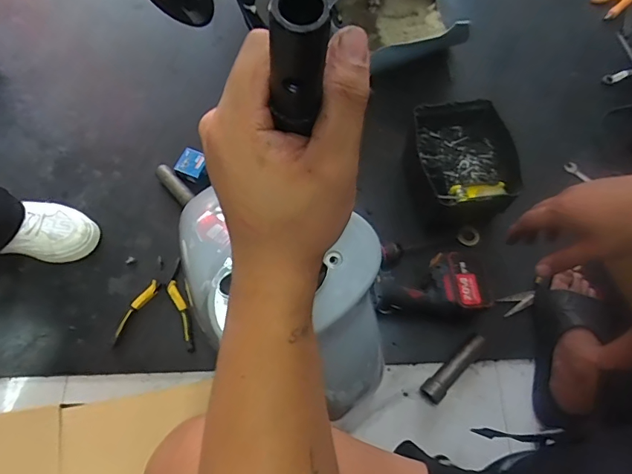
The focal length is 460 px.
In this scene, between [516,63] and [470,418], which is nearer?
[470,418]

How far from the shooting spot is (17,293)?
2.967 ft

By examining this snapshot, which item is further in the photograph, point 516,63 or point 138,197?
point 516,63

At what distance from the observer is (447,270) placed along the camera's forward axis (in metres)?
0.84

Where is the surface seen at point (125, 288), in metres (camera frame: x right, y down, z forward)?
(-0.381, 0.103, 0.912)

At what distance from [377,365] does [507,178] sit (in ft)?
1.56

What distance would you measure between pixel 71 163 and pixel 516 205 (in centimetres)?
96.2

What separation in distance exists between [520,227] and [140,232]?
29.65 inches

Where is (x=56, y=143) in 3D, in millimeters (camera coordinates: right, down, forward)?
(-596, -214, 1046)

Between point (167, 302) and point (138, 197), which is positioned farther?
point (138, 197)

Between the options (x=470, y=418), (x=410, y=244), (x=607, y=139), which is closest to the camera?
(x=470, y=418)

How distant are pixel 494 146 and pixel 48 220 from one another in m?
0.92

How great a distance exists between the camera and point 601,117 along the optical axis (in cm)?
112.3

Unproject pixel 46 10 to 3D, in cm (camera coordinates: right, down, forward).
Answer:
(-69.6, -58.4, 117.8)

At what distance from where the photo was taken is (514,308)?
903mm

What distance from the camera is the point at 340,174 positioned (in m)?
0.22

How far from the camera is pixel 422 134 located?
97.3 cm

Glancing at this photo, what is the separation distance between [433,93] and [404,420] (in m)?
0.83

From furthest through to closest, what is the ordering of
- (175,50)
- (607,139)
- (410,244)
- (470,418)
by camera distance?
(175,50) → (607,139) → (410,244) → (470,418)

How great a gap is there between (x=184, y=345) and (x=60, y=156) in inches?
20.88

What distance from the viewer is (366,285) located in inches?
20.52

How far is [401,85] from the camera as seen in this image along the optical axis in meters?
1.19

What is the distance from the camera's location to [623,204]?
0.44 metres
